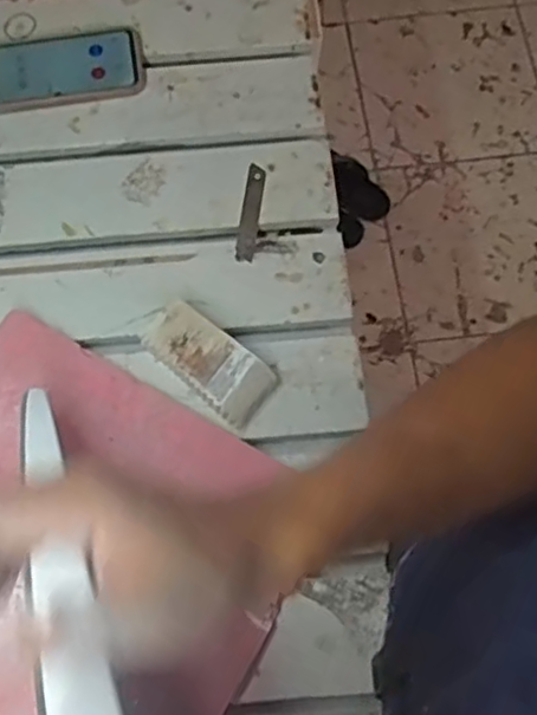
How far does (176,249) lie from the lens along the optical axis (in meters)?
0.71

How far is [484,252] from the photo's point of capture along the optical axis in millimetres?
1614

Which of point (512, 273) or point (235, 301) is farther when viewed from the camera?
point (512, 273)

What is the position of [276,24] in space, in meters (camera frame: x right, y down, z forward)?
(0.007, -0.349, 0.801)

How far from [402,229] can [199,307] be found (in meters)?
1.01

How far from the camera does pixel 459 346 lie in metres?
1.55

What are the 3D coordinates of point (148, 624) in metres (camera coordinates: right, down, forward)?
(-0.044, 0.098, 0.278)

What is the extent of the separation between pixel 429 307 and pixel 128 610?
135.6 centimetres

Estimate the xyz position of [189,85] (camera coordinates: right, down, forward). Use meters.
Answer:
(-0.081, -0.278, 0.777)

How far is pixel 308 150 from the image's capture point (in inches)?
29.68

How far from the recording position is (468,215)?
5.373 feet

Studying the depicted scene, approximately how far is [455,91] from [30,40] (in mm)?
1195

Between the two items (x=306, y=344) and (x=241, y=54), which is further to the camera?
(x=241, y=54)

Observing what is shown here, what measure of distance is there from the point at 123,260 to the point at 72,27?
27.8 centimetres

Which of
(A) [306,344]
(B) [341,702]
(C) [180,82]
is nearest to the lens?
(B) [341,702]

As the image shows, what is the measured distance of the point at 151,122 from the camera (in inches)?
29.88

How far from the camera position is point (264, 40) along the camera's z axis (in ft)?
2.61

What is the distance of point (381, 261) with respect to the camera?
5.197 feet

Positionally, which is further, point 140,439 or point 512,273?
point 512,273

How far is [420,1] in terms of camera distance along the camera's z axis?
1.78 metres

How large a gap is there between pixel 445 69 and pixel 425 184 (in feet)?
1.01

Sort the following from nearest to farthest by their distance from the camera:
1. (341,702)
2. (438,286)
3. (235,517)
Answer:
1. (235,517)
2. (341,702)
3. (438,286)

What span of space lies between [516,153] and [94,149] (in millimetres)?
1182
